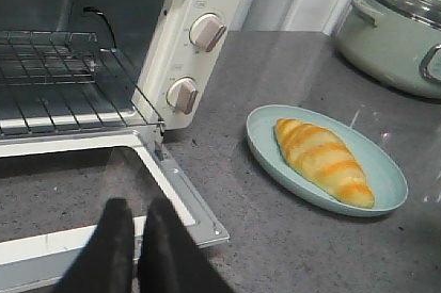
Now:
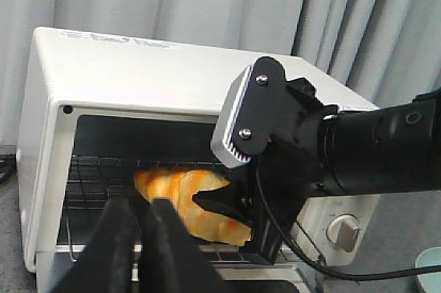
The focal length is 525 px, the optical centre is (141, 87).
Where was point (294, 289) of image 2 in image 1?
[134, 153]
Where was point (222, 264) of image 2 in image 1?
[60, 136]
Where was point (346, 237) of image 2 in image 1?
[185, 99]
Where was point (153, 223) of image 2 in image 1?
on the gripper
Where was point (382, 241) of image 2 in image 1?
[218, 104]
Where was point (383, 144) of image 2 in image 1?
moved
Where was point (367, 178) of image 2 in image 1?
moved
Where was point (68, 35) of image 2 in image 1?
out of view
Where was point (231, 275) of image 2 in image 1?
[70, 146]
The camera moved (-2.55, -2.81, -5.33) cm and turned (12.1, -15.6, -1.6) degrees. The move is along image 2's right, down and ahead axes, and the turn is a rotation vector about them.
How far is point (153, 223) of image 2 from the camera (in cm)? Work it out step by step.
Same point in image 1: it moves with the camera, so can't triangulate
Depth ~ 9.8 cm
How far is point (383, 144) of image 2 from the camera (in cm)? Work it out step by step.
Same point in image 1: it moved, so can't triangulate
Depth ~ 32.0 cm
